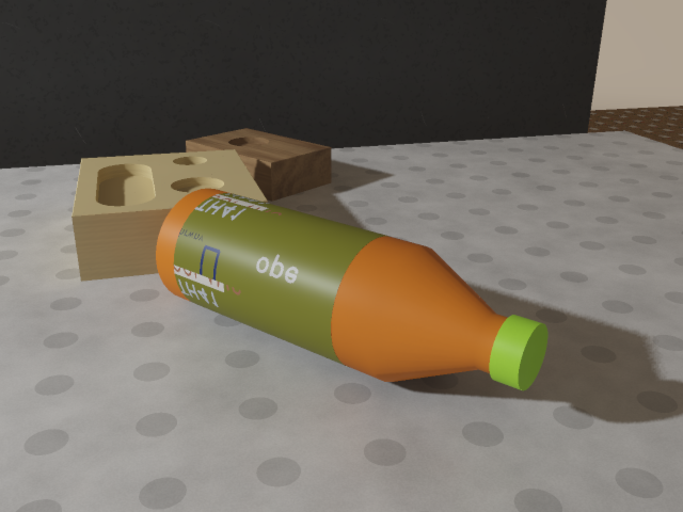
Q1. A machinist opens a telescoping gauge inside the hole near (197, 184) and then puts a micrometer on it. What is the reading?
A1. Around 3.7 centimeters

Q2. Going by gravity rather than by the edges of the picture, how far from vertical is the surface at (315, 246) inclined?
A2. Around 60°

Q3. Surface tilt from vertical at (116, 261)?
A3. Around 0°

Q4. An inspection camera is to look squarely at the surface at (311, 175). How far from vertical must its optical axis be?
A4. Around 90°

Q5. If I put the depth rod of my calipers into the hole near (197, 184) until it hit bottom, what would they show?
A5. Around 0.6 centimeters

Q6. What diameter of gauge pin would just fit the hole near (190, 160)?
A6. Around 2.6 centimeters

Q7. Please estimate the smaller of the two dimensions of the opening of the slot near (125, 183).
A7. Around 3.8 centimeters

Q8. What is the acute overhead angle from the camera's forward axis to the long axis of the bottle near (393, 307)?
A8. Around 53°

